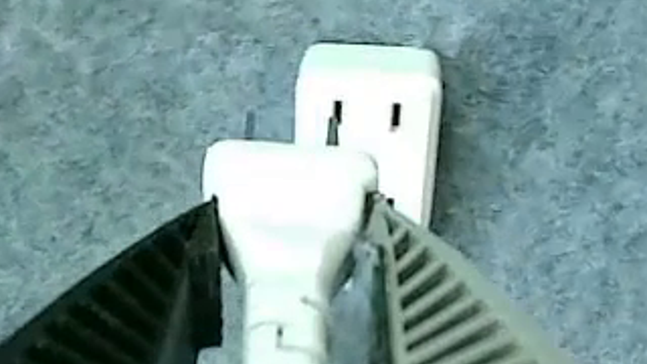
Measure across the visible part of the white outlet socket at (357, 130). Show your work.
True span ≈ 2.9 cm
Edges: (296, 126), (438, 137)
Span in the image = √((438 - 296)² + (137 - 126)²) = 142 px
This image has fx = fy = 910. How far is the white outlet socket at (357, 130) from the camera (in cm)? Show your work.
Distance from the camera = focal length · true span / span in the image = 910 · 2.9 / 142 = 18.6 cm
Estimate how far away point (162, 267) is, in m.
0.116
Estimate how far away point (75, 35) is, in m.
0.203
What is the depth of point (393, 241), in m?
0.120
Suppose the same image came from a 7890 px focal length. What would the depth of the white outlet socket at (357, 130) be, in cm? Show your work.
Distance from the camera = focal length · true span / span in the image = 7890 · 2.9 / 142 = 161.1 cm
